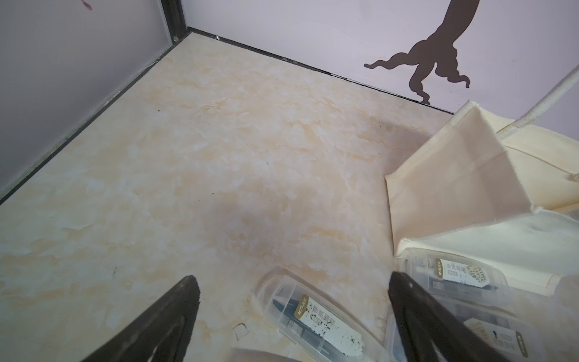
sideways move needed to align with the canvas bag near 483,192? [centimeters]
17.8 centimeters right
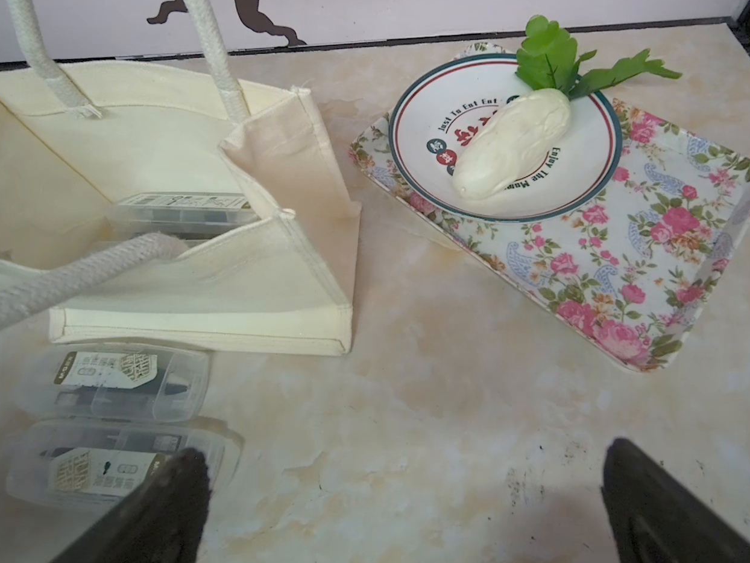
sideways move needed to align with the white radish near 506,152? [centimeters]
7.6 centimeters right
